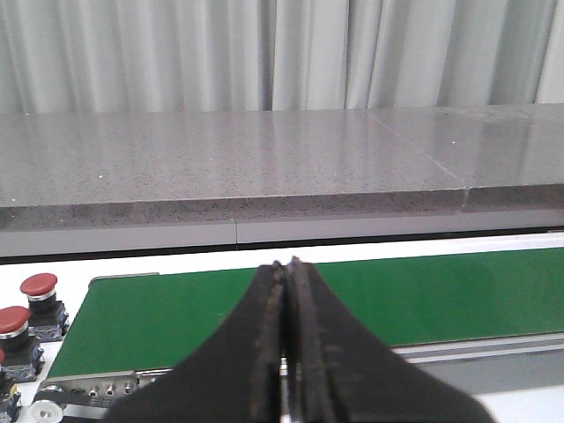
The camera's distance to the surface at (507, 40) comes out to 128 cm.
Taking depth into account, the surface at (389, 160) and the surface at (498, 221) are 21 cm apart.
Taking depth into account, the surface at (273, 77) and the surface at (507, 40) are 70 cm apart.
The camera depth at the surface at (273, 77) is 124 cm.
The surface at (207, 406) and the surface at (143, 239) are 66 cm apart.
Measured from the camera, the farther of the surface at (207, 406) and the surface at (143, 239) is the surface at (143, 239).
